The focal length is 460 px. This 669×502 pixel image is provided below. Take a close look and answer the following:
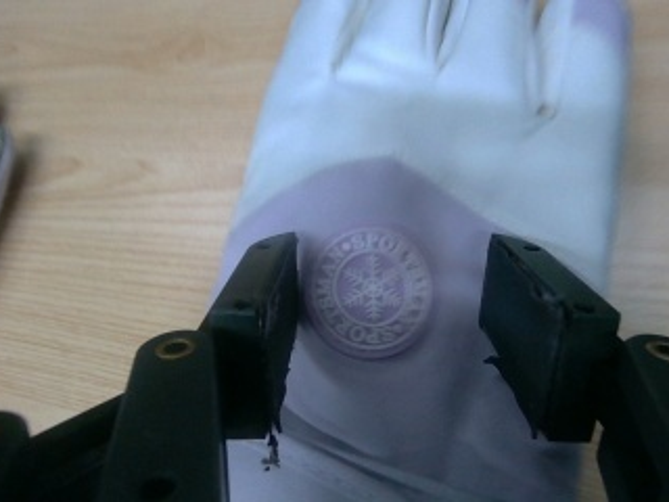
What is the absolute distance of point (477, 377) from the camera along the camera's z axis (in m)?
0.10

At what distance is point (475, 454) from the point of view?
0.09 metres

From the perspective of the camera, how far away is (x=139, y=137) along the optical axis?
0.631 ft

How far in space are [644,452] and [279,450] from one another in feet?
0.23

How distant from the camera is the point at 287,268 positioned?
93mm

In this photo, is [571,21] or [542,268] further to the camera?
[571,21]

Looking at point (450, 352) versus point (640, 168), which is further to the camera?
point (640, 168)

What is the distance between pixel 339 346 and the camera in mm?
99

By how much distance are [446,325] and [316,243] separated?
35mm

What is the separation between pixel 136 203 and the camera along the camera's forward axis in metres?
0.18

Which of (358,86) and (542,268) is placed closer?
(542,268)

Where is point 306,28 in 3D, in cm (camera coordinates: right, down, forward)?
(-0.9, -7.4, 15.0)

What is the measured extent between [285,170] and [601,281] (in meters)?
0.08

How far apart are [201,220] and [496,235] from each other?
11.3 centimetres

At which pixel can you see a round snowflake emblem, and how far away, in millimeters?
[375,289], 99 millimeters

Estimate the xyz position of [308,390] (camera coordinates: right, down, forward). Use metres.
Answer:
(-0.006, 0.030, 0.100)

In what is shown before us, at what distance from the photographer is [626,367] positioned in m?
0.06

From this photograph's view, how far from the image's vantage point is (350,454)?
96 mm
